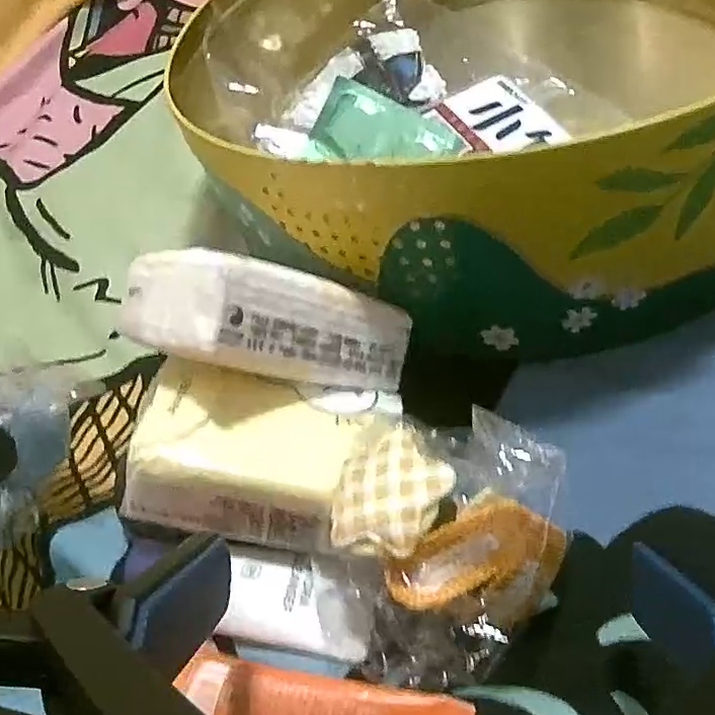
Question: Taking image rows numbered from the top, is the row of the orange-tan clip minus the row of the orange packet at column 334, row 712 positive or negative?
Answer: Negative.

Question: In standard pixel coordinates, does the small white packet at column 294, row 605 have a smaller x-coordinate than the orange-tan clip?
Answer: Yes.

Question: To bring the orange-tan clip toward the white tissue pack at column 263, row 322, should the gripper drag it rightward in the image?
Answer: No.

